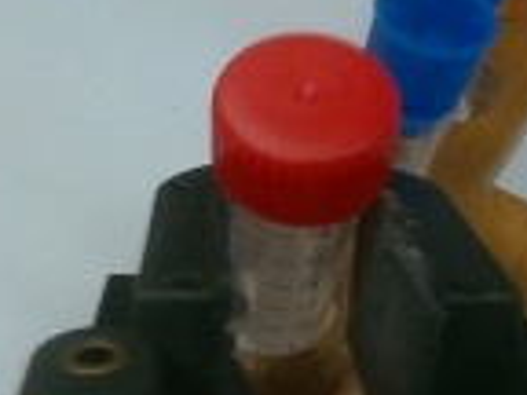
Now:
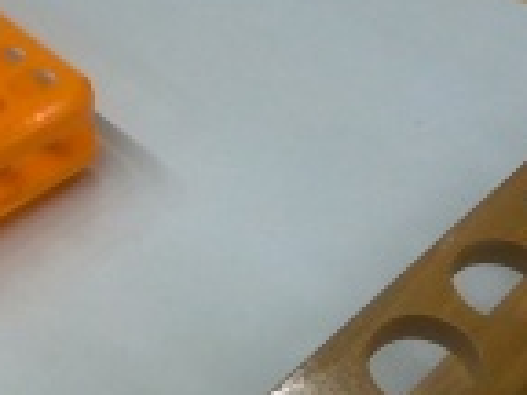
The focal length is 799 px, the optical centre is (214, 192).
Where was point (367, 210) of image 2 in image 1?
[103, 235]
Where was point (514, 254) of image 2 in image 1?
hidden
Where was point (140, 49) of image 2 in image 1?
out of view
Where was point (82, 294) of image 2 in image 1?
out of view
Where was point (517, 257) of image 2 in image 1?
hidden
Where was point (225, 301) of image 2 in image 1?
out of view
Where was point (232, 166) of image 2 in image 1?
out of view
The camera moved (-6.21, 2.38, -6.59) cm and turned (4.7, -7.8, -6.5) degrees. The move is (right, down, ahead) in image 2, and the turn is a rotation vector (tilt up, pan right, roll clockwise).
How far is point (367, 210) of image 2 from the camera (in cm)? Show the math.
In image 1: (103, 235)
Lens distortion: small
Without the rotation = (103, 235) rotated by (-4.7, 7.8, 6.5) degrees = (204, 294)
Disparity in x = 204 - 367 = -163 px
Pixels from centre = 204 - 214 = -10 px
Depth = (focal length * move right - pixels from centre * move ahead) / disparity = (799 * (-6.21) - (-10) * (-6.59)) / (-163) = (-4961.79 - 65.9) / (-163) = -5027.69 / (-163) = 30.8 cm
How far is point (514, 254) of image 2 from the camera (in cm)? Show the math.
In image 1: hidden, so can't triangulate
Estimated depth: about 18.2 cm
